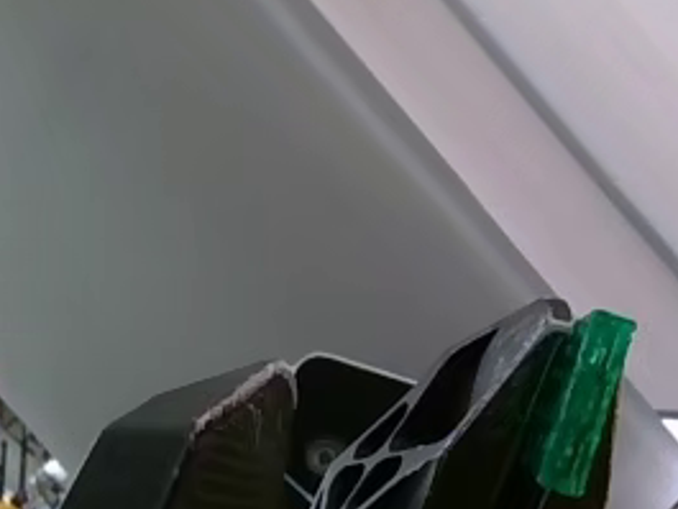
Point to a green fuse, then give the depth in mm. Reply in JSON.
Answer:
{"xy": [582, 400], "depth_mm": 105}

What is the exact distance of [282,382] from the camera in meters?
0.099

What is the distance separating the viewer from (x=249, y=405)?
9.0 cm

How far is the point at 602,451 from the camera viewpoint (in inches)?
4.17

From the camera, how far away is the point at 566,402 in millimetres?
105
